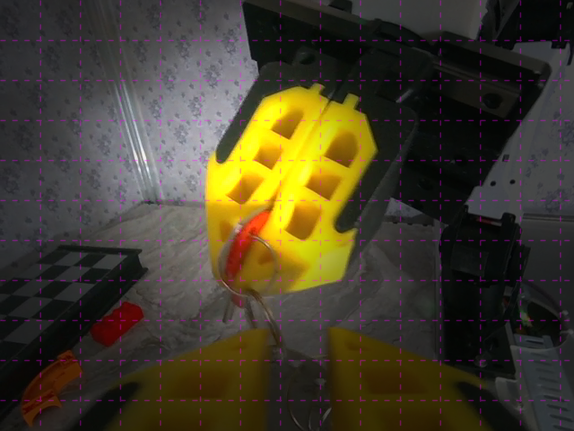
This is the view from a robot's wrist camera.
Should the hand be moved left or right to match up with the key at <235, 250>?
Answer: left
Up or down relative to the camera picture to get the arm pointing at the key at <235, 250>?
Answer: up
